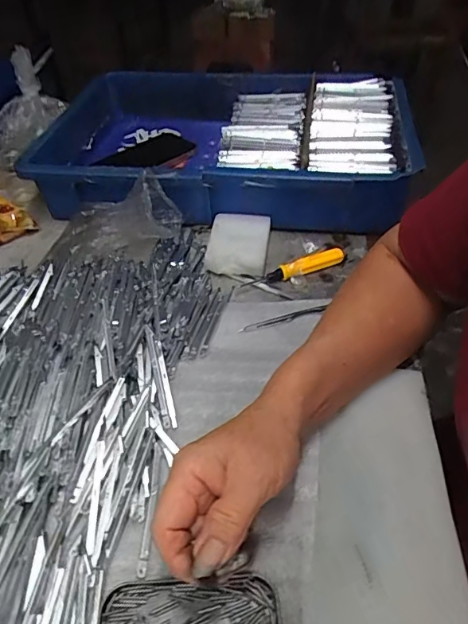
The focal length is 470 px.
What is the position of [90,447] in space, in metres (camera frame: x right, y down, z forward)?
(-0.099, 0.093, 0.325)

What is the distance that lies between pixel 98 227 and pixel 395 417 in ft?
1.075

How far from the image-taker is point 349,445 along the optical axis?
0.331 meters

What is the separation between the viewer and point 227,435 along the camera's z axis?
0.269m

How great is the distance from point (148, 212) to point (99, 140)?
0.858ft

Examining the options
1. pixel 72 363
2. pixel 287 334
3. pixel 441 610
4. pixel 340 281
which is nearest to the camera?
pixel 441 610

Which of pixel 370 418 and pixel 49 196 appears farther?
pixel 49 196

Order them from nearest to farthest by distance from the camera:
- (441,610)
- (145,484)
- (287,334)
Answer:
(441,610) < (145,484) < (287,334)

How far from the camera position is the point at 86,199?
49.2cm

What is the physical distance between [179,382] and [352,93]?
43.6 centimetres

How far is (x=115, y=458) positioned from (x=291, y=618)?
14.7 cm

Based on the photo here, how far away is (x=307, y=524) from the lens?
29.3cm

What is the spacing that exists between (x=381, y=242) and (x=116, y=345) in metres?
0.233

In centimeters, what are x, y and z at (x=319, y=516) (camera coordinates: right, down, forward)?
(5.4, 12.8, 29.6)

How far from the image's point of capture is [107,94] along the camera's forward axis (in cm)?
60.8

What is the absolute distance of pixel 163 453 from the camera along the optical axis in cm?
33.9

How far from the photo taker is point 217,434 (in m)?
0.272

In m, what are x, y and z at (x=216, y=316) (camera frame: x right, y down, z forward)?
(-0.016, 0.004, 0.433)

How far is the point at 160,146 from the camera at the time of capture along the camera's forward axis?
2.089 ft

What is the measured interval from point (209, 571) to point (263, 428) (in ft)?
0.256

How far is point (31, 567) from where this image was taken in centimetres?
28.0

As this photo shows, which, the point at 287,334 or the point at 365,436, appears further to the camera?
the point at 287,334

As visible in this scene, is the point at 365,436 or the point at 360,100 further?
the point at 360,100
